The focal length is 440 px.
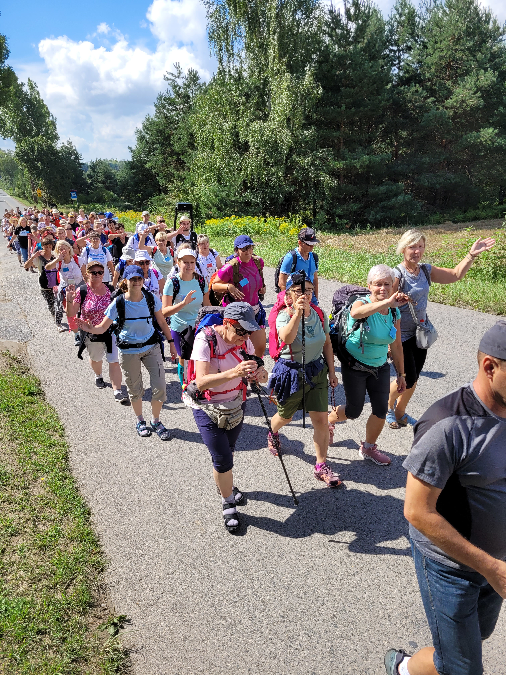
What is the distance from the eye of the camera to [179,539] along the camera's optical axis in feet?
11.2

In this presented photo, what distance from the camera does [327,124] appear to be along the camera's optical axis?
87.7 feet

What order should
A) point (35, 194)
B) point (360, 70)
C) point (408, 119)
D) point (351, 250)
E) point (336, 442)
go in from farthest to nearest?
point (35, 194), point (408, 119), point (360, 70), point (351, 250), point (336, 442)

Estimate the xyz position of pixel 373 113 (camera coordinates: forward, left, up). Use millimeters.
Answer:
(25562, -7061, 13126)

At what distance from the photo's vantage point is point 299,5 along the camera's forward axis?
2253cm

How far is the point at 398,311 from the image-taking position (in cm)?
403

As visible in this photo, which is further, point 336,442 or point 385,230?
point 385,230

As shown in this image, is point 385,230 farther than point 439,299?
Yes

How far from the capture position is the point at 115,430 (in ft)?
17.2

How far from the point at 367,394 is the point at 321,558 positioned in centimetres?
347

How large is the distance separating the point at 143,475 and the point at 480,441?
3.44 meters

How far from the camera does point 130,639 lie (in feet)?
8.62

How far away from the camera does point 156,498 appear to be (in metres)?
3.93

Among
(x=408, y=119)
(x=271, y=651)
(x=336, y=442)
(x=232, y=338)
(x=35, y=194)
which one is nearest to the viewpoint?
(x=271, y=651)

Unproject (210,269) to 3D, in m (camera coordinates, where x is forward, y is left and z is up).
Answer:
(7.23, 0.71, 1.13)

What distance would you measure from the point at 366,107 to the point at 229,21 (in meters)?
8.73

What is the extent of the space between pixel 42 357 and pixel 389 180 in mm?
27785

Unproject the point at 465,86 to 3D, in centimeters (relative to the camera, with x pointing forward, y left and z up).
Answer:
(2661, -1295, 1531)

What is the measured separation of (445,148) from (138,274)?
3301cm

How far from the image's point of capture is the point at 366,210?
28.2 m

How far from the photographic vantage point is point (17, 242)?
19516 mm

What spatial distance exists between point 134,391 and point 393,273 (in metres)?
3.13

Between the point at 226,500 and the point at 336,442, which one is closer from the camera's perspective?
the point at 226,500
